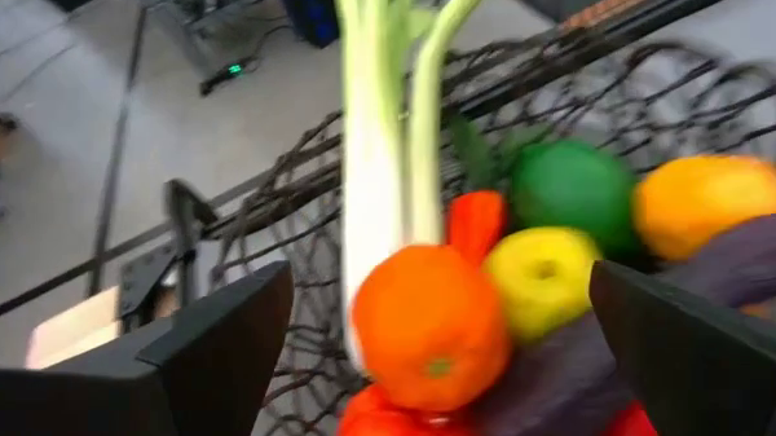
What distance along the pointing axis separates the jaws from the orange fruit @ [430, 325]? roughly 37 mm
From the hand camera, give the orange fruit @ [430, 325]'s vertical offset from the gripper centerline. down: 38 mm
